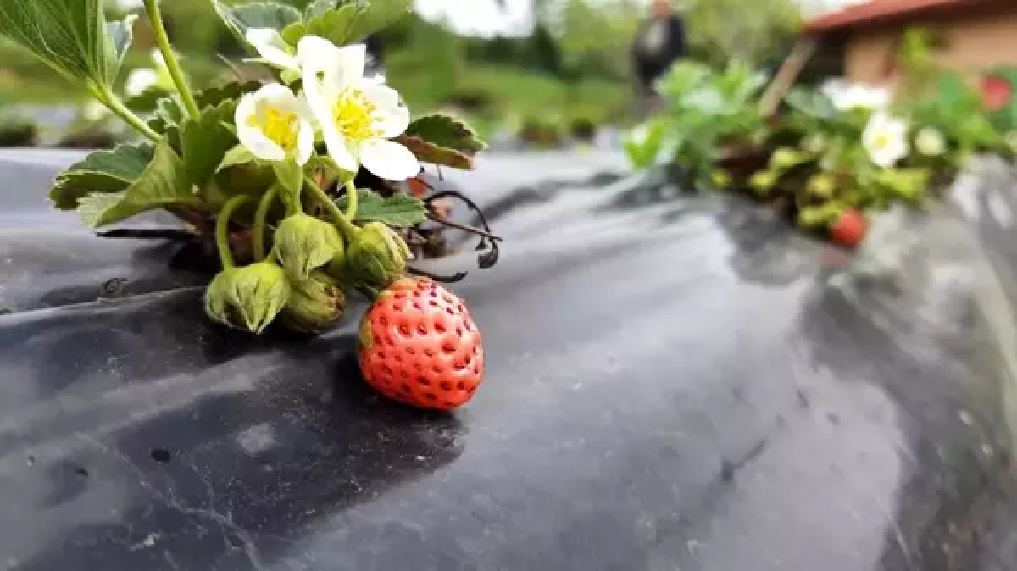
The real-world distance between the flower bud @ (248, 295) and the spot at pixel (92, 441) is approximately 4.6 cm.
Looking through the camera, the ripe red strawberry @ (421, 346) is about 32.7 cm away.
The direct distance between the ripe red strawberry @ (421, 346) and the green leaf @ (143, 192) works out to 6.9 cm.
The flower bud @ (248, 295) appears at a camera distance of 31.9 cm.
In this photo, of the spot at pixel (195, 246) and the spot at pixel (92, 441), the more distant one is the spot at pixel (195, 246).
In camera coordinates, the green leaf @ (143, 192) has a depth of 32.6 cm.
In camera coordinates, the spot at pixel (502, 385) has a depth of 36.4 cm.
